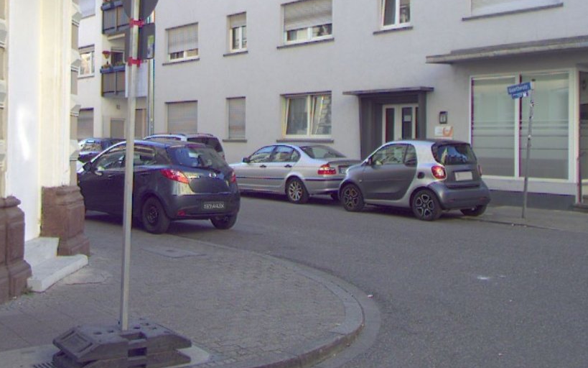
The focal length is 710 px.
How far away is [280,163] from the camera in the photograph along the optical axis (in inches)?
700

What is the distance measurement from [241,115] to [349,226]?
12.5 meters

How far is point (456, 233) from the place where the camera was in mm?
11613

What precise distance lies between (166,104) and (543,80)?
48.0 ft

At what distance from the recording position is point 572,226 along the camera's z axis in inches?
535

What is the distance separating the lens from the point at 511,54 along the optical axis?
1745cm

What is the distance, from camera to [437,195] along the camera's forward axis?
47.4 feet

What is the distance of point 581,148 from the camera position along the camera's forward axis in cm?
1729

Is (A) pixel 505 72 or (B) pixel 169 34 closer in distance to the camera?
(A) pixel 505 72

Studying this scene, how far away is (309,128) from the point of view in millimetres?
22158

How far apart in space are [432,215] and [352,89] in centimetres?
726

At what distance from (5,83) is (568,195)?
1337 centimetres

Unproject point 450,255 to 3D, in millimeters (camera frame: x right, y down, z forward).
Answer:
(1930, 862, 9752)

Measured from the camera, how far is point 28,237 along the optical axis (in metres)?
7.61

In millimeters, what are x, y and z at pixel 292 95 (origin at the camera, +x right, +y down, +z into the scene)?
(-81, -2709, 22954)

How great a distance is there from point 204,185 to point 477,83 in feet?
30.5

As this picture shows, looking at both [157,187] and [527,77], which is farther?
[527,77]

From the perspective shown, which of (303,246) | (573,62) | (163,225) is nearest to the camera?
(303,246)

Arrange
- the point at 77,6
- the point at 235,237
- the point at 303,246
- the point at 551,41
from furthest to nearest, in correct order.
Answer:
the point at 551,41
the point at 235,237
the point at 303,246
the point at 77,6

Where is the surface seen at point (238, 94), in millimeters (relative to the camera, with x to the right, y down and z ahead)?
(-1911, -2938, 24347)

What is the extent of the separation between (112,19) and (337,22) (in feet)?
41.6

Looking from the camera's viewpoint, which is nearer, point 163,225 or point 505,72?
point 163,225

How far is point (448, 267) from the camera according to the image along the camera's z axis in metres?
8.99
